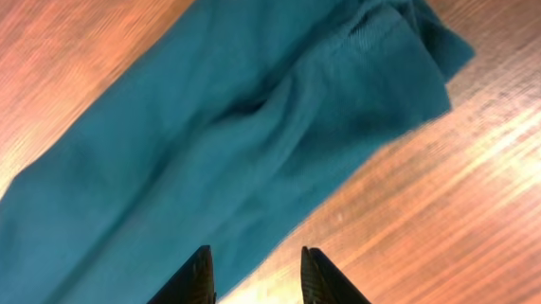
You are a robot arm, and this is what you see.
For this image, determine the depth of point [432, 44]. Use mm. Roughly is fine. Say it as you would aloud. One hundred seventy-four millimetres
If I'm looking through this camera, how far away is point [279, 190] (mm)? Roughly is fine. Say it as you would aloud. Two hundred two millimetres
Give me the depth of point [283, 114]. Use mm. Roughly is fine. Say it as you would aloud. One hundred eighty-nine millimetres
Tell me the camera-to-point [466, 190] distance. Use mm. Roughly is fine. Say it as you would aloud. Two hundred millimetres
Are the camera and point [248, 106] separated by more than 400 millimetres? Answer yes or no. No
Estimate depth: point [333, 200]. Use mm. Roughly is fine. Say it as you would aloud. Two hundred five millimetres
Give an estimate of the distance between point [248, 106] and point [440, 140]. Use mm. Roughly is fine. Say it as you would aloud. One hundred twenty-two millimetres
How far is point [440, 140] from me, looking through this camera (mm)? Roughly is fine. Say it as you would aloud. One hundred ninety-four millimetres
